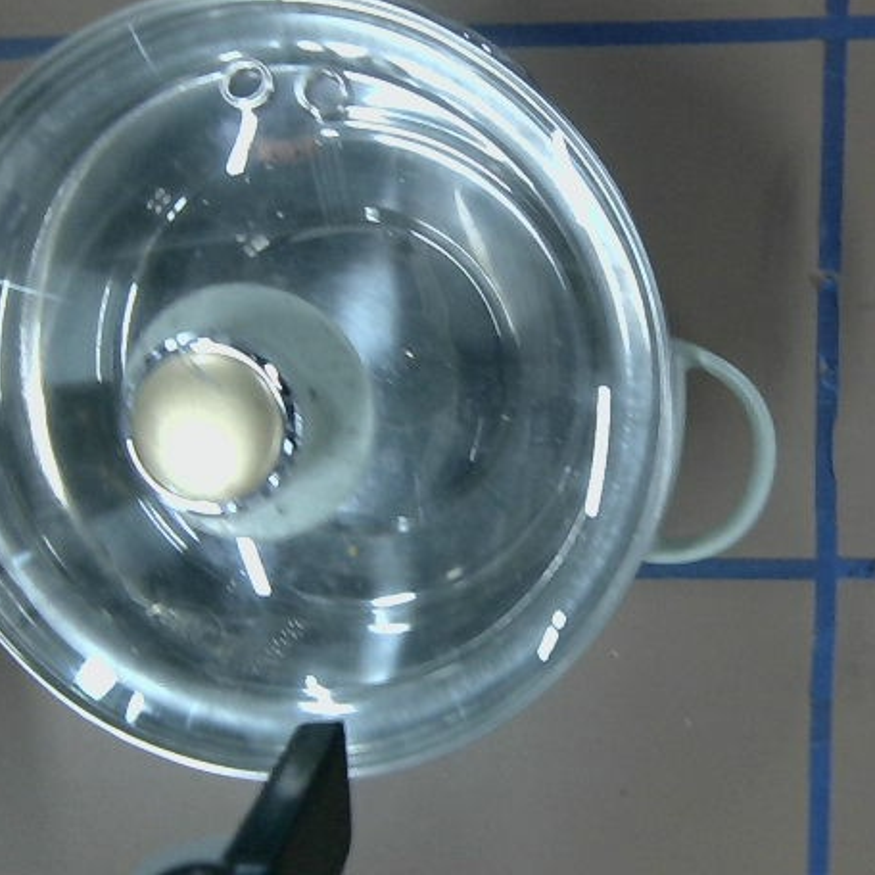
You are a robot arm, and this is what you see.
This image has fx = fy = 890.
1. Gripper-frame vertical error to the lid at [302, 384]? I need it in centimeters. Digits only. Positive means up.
6.0
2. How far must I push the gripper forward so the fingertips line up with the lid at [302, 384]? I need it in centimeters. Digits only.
7.8
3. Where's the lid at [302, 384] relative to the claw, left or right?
left
